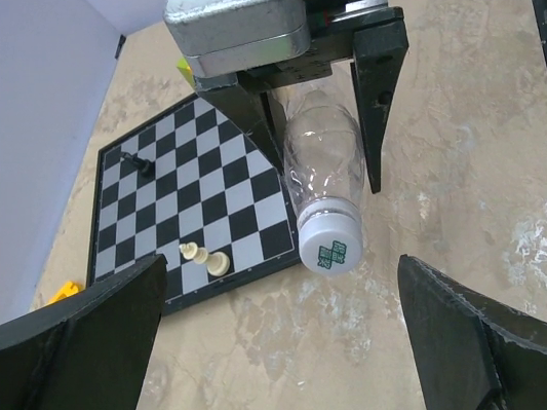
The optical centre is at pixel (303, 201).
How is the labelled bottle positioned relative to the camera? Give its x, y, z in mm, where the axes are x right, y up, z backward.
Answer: [11, 21, -208]
